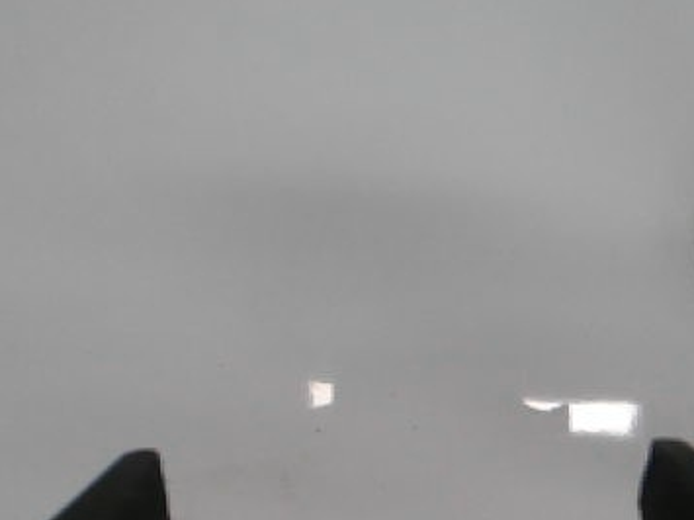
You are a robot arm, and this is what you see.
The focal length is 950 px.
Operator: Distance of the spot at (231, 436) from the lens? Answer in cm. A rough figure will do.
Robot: 31 cm.
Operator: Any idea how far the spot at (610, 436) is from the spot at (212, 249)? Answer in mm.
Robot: 142 mm.
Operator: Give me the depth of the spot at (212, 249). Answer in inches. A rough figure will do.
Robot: 12 in.
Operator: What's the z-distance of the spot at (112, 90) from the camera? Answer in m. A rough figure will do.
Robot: 0.32 m.
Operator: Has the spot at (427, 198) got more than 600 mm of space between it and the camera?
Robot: Nope.
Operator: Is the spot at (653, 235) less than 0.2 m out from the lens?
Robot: Nope.
